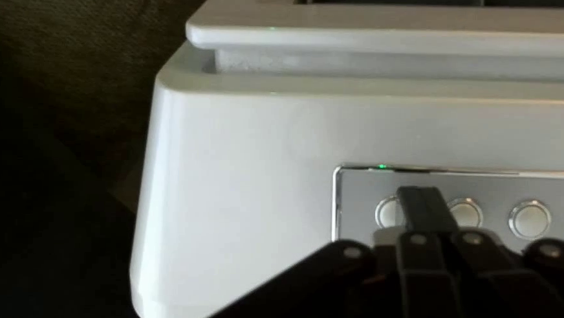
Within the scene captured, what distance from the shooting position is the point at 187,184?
0.640 feet

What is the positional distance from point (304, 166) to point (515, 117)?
8.0cm

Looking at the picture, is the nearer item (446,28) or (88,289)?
(446,28)

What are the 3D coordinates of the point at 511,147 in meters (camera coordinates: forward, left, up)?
(0.167, -0.084, 0.004)

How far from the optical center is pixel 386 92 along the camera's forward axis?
0.174 metres

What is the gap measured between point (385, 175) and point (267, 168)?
46 millimetres

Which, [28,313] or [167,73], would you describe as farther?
[28,313]

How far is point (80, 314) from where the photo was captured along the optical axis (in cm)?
27.7

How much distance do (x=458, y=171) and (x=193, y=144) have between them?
103 mm

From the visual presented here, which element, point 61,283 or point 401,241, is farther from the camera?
point 61,283

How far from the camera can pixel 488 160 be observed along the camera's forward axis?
169 millimetres

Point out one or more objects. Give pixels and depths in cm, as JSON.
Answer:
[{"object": "end button", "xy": [387, 213], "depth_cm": 18.0}]

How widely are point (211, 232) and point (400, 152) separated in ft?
0.270

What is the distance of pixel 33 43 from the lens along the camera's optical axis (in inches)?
12.73

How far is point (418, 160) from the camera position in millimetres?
174

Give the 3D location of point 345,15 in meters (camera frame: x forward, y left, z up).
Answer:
(0.190, -0.026, 0.058)

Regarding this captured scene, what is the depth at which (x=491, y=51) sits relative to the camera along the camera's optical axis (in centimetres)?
16.9

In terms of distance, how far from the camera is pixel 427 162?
17.4cm
